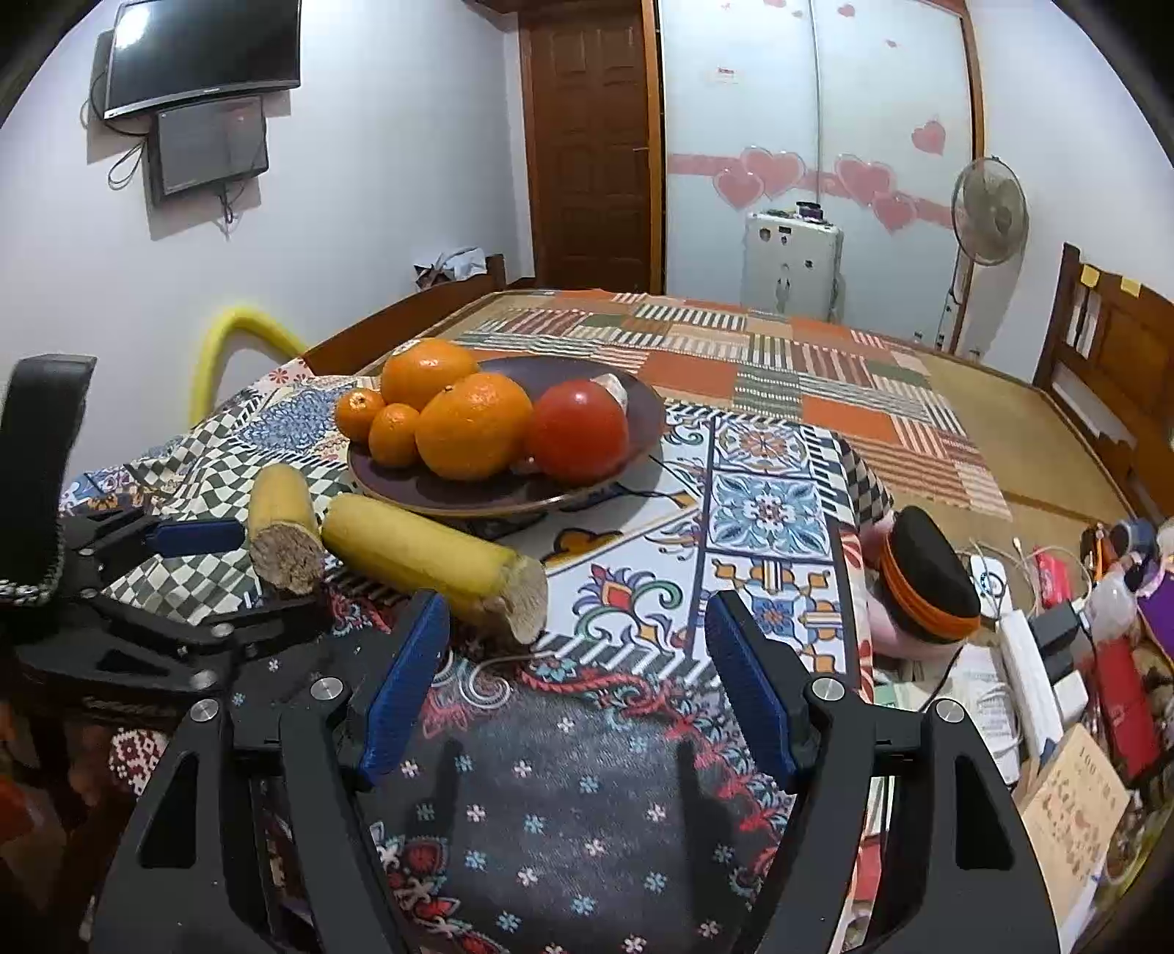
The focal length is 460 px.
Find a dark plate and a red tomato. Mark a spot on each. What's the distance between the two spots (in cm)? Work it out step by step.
Dark plate: pixel (413, 488), depth ≈ 23.6 cm
Red tomato: pixel (577, 442), depth ≈ 19.8 cm
Gap across the image ≈ 9.0 cm
Depth gap = 23.6 - 19.8 = 3.8 cm
Straight-line distance = sqrt(gap across the image^2 + depth gap^2) = sqrt(9.0^2 + 3.8^2) = 9.8 cm
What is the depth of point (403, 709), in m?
0.081
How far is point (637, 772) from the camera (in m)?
0.128
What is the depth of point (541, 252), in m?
2.673
